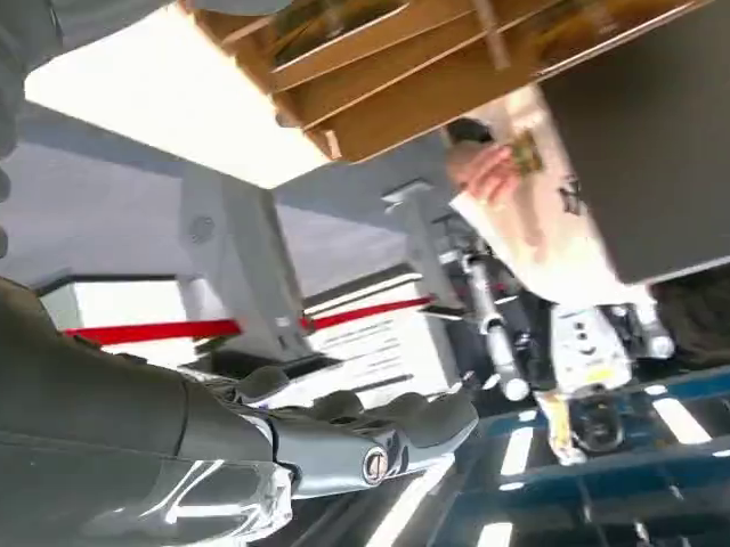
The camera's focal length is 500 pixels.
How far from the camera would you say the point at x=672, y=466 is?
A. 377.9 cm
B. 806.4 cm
A. 377.9 cm
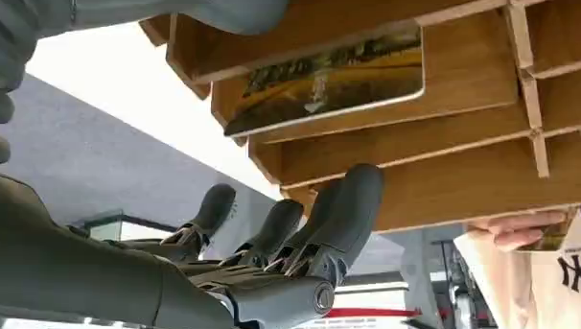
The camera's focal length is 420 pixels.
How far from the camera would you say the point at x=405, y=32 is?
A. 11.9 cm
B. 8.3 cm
A. 11.9 cm
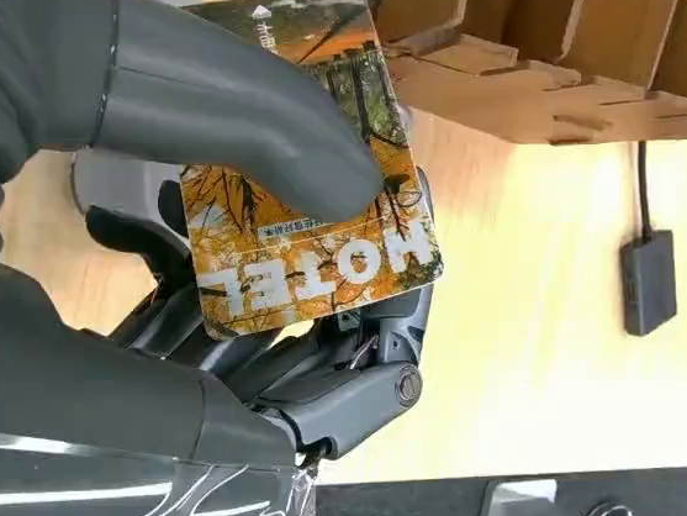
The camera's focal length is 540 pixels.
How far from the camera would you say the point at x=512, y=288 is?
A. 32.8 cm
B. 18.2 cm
A. 32.8 cm
